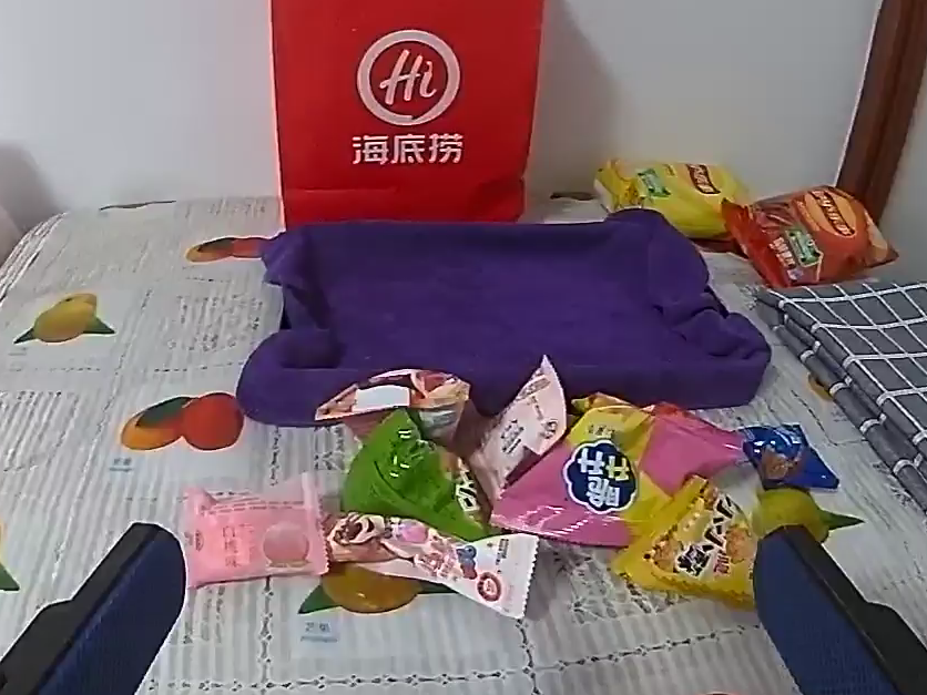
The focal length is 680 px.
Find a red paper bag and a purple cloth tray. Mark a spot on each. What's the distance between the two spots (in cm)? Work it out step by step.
Red paper bag: at (405, 43), depth ≈ 52.0 cm
Purple cloth tray: at (614, 298), depth ≈ 55.4 cm
Difference in the image plane ≈ 27.0 cm
Depth difference = 55.4 - 52.0 = 3.4 cm
Distance = √(difference in the image plane² + depth difference²) = √(27.0² + 3.4²) = 27.2 cm
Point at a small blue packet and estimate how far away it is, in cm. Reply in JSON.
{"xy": [781, 453], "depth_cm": 39.5}
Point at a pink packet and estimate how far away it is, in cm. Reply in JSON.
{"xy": [238, 538], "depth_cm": 31.2}
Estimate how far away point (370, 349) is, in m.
0.478
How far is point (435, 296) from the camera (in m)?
0.541
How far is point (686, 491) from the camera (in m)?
0.314
